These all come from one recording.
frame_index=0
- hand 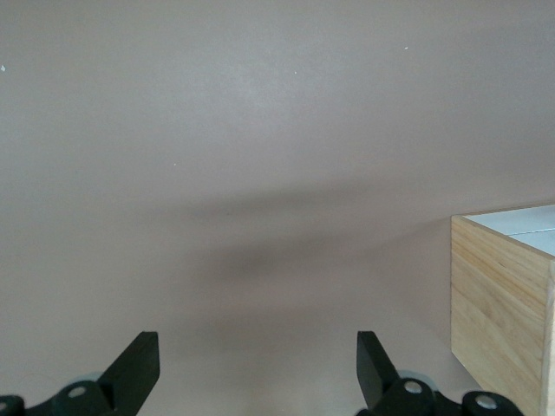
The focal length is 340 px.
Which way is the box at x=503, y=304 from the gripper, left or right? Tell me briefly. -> Hmm, right.
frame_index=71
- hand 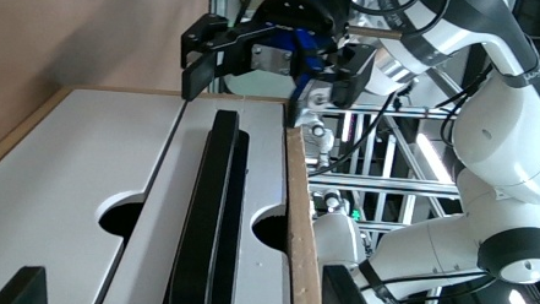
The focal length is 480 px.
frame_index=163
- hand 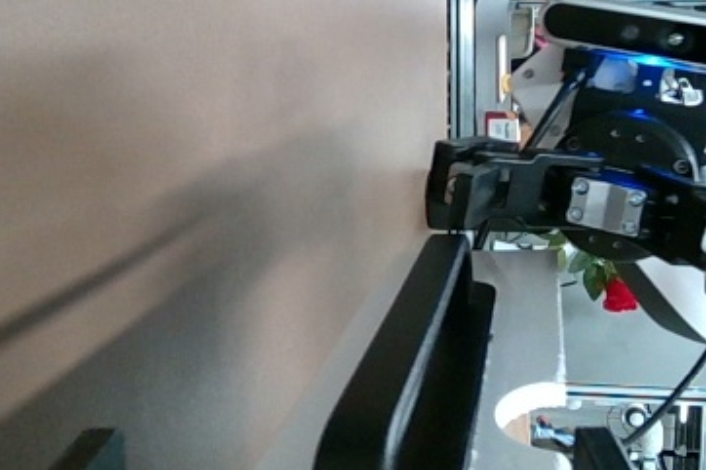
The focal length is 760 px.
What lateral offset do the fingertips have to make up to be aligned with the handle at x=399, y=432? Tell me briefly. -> Roughly 0.010m right.
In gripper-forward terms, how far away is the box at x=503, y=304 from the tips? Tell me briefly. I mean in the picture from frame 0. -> Approximately 0.273m.
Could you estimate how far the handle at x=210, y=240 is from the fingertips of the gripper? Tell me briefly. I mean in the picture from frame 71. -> Looks like 0.035m.
